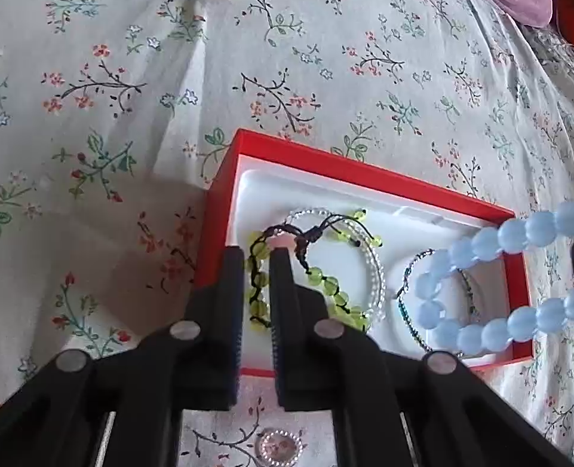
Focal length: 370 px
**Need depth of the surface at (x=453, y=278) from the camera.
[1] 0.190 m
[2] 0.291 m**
[1] 0.190 m

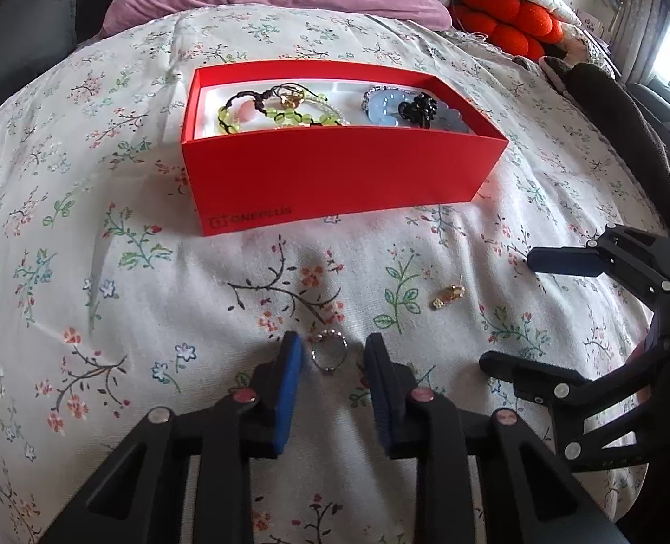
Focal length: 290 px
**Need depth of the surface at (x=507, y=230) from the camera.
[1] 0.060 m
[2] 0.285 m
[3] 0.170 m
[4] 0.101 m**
[3] 0.170 m

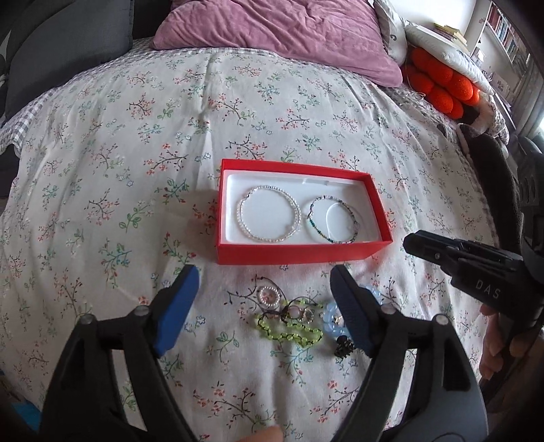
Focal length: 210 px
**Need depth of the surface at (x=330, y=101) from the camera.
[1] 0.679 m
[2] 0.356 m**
[2] 0.356 m

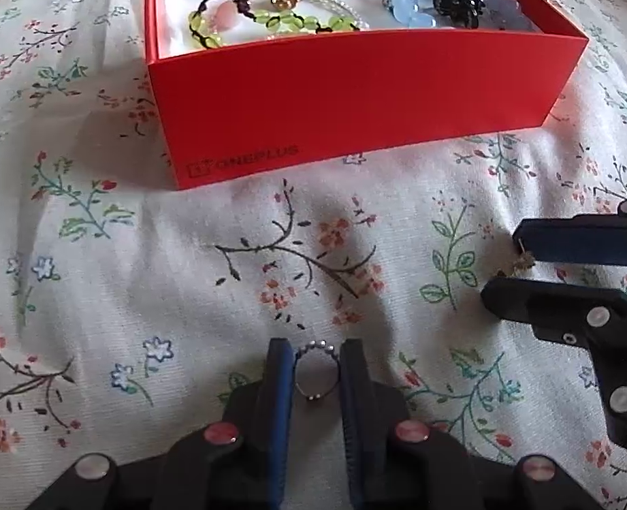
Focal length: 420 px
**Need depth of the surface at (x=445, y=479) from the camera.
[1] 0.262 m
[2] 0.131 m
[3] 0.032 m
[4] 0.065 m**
[4] 0.065 m

